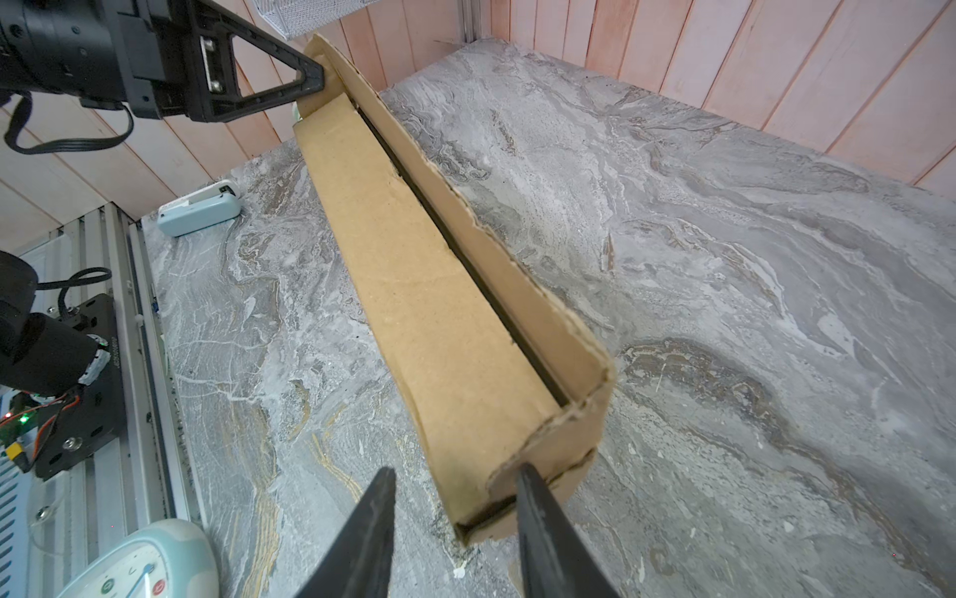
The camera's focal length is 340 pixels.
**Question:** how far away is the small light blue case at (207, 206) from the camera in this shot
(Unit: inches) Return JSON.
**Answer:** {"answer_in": 17.9}

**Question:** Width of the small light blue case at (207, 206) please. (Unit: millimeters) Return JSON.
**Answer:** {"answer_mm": 51}

